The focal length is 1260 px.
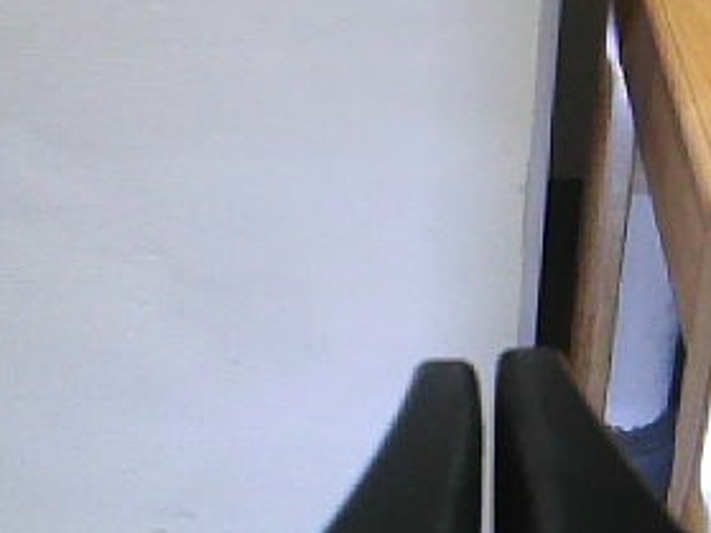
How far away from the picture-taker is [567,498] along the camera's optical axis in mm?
91

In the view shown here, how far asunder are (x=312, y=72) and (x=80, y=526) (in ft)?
1.458

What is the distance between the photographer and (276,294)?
0.898 m

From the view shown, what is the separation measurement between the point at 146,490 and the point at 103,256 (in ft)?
0.713

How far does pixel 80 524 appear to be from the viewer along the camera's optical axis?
1.040m

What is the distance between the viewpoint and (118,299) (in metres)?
0.910

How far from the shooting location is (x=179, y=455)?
39.02 inches

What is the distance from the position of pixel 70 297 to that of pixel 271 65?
0.772 feet

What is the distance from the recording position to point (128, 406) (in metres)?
0.966

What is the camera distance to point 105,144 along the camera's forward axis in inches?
32.94

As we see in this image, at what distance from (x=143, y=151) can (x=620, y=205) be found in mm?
384

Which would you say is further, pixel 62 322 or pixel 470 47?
pixel 62 322

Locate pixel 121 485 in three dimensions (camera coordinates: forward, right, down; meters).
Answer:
(1.013, -0.175, 0.164)

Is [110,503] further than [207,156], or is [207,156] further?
[110,503]

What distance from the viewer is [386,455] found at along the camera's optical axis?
0.100m

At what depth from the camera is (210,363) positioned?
3.077 ft

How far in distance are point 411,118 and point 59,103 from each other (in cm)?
22.3

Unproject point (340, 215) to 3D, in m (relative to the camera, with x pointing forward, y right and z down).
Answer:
(0.857, -0.010, -0.034)

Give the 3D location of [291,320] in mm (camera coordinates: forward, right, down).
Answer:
(911, -44, 37)

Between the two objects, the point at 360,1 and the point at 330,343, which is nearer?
the point at 360,1

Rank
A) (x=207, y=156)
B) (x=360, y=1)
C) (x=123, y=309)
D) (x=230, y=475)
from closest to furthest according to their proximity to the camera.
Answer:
(x=360, y=1) < (x=207, y=156) < (x=123, y=309) < (x=230, y=475)

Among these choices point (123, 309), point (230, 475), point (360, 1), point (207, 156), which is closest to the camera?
point (360, 1)

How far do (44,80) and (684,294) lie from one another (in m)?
0.431
